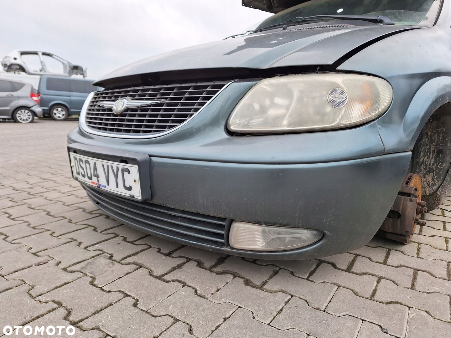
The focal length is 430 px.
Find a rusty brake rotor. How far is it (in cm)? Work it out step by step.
Position in the image: (406, 211)
Edges: (396, 239), (417, 174)
Size in the image = √((417 − 396)² + (239 − 174)²) = 68 px
True size ≈ 23.5 cm
Distance from the camera = focal length × true size / size in the image = 430 × 23.5 / 68 = 148.6 cm
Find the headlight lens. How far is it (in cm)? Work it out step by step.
Position in the image: (310, 103)
Edges: (231, 112), (391, 94)
Size in the image = √((391 − 231)² + (112 − 94)²) = 161 px
True size ≈ 43.5 cm
Distance from the camera = focal length × true size / size in the image = 430 × 43.5 / 161 = 116.2 cm
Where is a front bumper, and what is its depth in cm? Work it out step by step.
Position in the image: (260, 183)
Edges: (70, 142), (397, 188)
Size in the image = √((397 − 70)² + (188 − 142)²) = 330 px
True size ≈ 90.0 cm
Distance from the camera = focal length × true size / size in the image = 430 × 90.0 / 330 = 117.3 cm
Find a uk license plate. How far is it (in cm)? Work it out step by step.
Position in the image: (107, 175)
Edges: (70, 162), (140, 186)
Size in the image = √((140 − 70)² + (186 − 162)²) = 74 px
True size ≈ 24.0 cm
Distance from the camera = focal length × true size / size in the image = 430 × 24.0 / 74 = 139.5 cm
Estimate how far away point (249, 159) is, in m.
1.142
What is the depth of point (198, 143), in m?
1.235
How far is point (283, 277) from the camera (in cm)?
134.7
